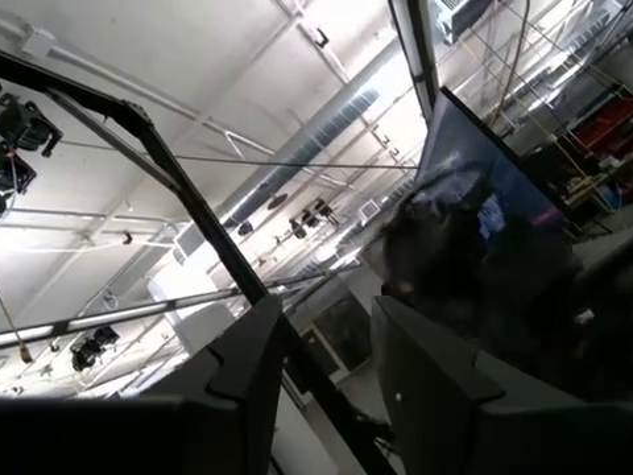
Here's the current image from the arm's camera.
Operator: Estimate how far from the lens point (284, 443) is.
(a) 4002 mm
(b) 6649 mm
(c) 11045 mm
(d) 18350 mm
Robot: (a) 4002 mm
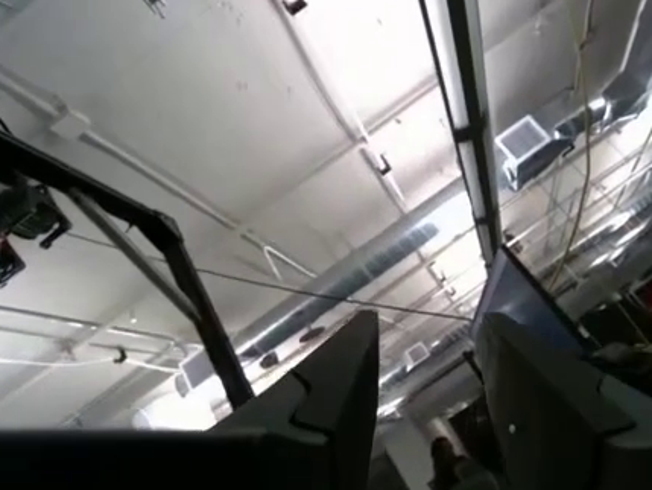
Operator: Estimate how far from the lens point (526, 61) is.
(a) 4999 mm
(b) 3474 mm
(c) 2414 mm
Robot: (b) 3474 mm
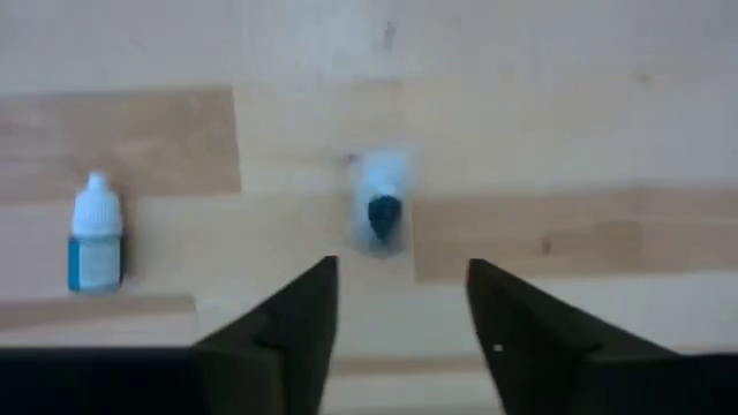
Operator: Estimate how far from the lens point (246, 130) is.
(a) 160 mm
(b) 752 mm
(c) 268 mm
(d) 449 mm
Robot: (a) 160 mm
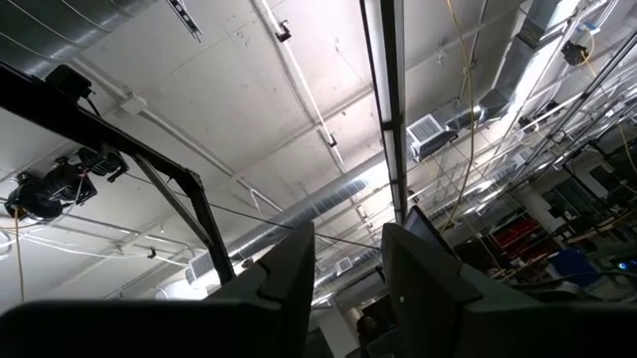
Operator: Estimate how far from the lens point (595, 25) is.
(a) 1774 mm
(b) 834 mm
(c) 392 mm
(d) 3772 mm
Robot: (d) 3772 mm
